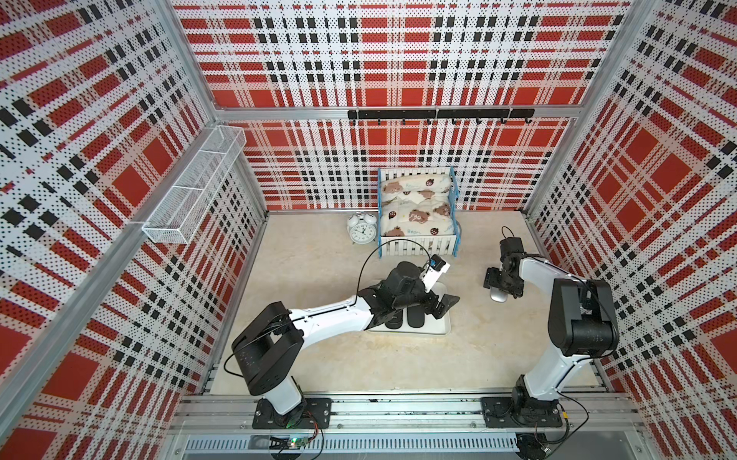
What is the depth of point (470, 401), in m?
0.779
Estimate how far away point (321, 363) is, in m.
0.842
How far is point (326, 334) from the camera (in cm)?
51.8
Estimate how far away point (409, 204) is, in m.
1.140
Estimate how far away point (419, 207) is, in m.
1.129
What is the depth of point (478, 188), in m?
1.202
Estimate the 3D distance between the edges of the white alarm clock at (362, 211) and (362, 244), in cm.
13.4
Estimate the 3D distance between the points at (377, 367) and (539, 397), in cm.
42.1
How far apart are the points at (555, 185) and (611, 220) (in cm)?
30.9
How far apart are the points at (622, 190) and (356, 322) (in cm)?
81.9
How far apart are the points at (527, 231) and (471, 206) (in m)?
0.256
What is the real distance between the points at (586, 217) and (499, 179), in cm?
35.0
